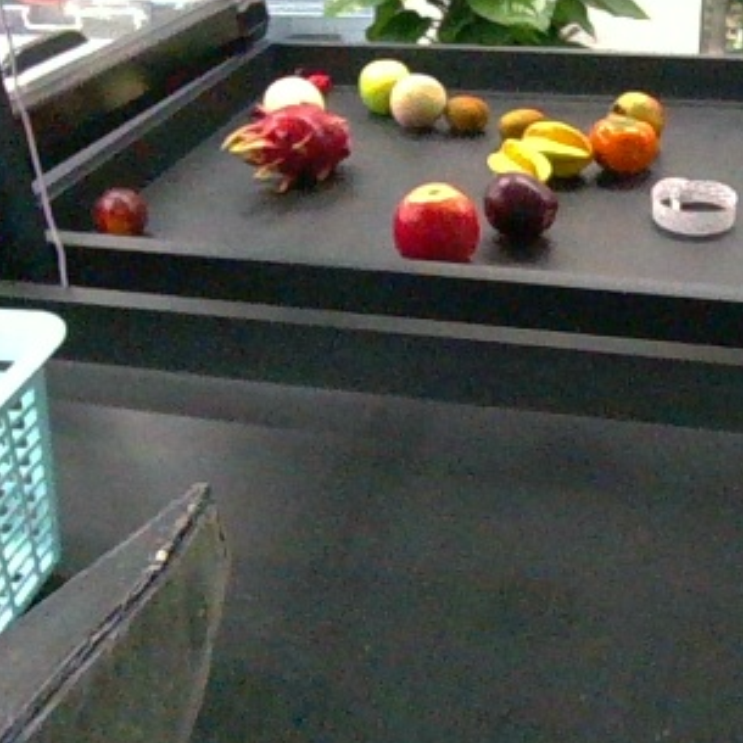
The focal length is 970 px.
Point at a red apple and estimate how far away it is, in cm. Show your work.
Location: (434, 218)
Opposite edges: (395, 222), (478, 222)
Apparent size = 478 − 395 = 83 px
Real size ≈ 8.7 cm
Depth = focal length × real size / apparent size = 970 × 8.7 / 83 = 101.7 cm
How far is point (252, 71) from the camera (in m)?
1.483
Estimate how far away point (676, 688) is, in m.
0.599
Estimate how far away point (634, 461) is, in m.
0.775
